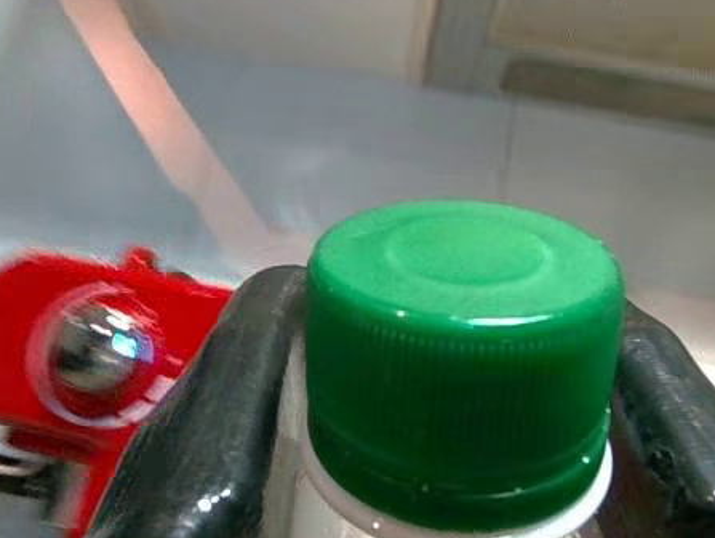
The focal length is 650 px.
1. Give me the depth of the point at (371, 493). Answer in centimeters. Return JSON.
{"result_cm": 6}
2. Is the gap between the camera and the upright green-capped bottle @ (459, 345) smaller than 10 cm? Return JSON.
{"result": true}
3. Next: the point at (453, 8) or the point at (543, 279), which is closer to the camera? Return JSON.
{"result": "point at (543, 279)"}
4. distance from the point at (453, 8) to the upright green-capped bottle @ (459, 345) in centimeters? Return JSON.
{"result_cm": 55}
